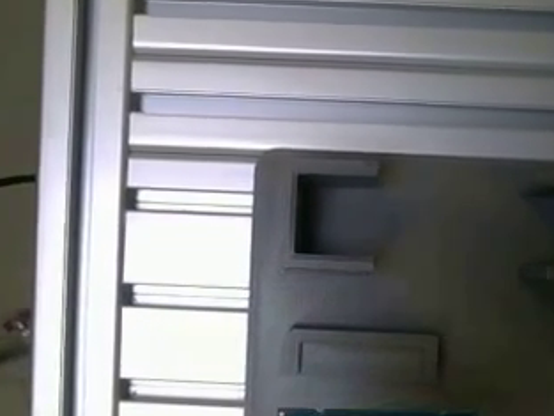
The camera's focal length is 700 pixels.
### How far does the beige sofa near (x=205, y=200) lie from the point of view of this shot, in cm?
not in this picture

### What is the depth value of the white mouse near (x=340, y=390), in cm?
white mouse not visible

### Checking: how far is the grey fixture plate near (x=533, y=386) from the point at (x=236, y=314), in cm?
12.4 cm

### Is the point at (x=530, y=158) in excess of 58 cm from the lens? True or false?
false

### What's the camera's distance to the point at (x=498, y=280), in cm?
27.4 cm

